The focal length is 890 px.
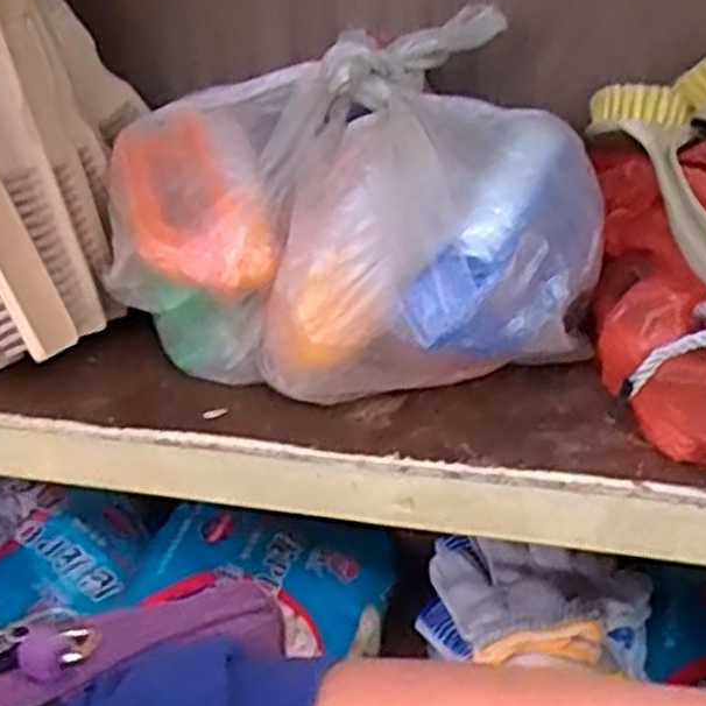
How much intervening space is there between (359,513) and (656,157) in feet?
0.78

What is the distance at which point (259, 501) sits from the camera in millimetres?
429

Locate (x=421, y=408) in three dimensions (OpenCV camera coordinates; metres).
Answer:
(0.033, 0.027, 0.434)

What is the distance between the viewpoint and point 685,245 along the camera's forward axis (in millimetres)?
421

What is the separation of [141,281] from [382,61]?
0.16 m

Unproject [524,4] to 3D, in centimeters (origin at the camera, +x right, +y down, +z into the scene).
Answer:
(10.0, -20.2, 52.1)

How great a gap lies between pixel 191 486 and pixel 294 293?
0.11m

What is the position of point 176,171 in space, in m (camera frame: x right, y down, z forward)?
(-0.088, -0.091, 0.449)

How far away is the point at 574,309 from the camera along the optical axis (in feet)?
1.56

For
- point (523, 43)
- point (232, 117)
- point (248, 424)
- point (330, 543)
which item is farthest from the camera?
point (330, 543)

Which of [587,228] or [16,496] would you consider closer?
[587,228]

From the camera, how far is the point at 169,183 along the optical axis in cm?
45.0

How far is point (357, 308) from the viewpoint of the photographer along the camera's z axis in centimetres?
39.8

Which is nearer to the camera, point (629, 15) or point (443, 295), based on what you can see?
point (443, 295)

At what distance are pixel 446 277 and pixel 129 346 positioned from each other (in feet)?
0.69

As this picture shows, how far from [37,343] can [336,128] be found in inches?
7.30

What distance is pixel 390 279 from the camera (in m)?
0.40

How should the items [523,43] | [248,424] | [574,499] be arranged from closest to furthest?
1. [574,499]
2. [248,424]
3. [523,43]

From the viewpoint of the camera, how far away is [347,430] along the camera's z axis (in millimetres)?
420

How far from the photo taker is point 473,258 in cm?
38.5

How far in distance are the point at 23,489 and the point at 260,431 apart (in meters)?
0.35

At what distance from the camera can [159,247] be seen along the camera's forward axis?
16.55 inches

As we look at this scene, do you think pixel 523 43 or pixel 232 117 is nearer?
pixel 232 117
